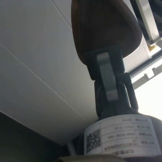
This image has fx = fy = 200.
Q: Quick one: depth of the spot at pixel (49,123)?
A: 1.91 m.
Q: Quick one: depth of the spot at pixel (69,128)?
A: 2.07 m.
Q: Quick one: depth of the spot at pixel (14,138)?
A: 1.65 m.
Q: Quick one: depth of the spot at pixel (20,33)?
A: 1.25 m.
